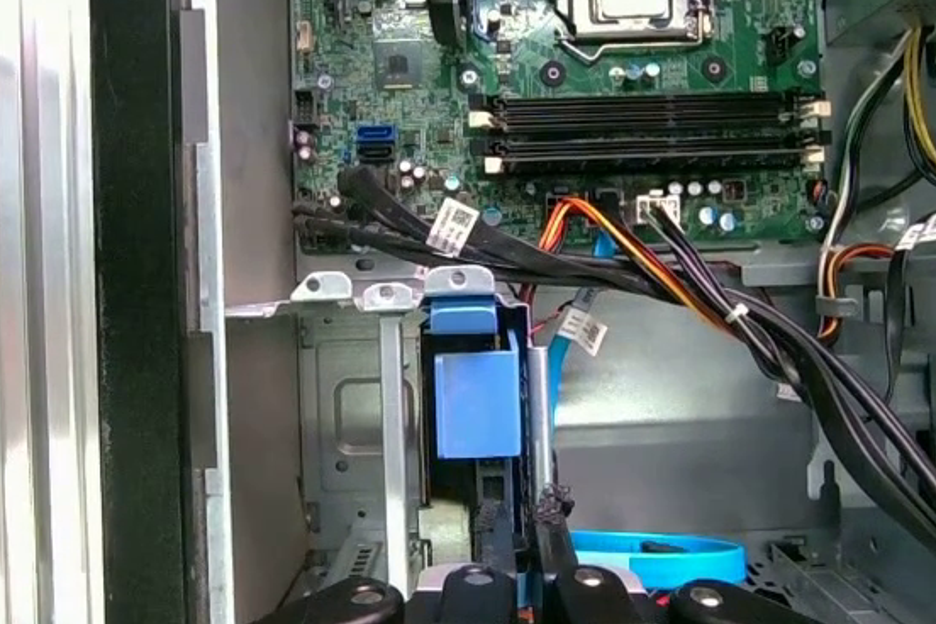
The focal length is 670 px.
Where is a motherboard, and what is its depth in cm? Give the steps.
Position in the image: (531, 31)
Opposite edges: (294, 49), (818, 49)
Size in the image = 818 - 294 = 524 px
Real size ≈ 24.5 cm
Distance from the camera = focal length * real size / size in the image = 670 * 24.5 / 524 = 31.3 cm
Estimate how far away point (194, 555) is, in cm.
15.2
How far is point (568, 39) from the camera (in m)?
0.309
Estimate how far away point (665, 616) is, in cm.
10.7
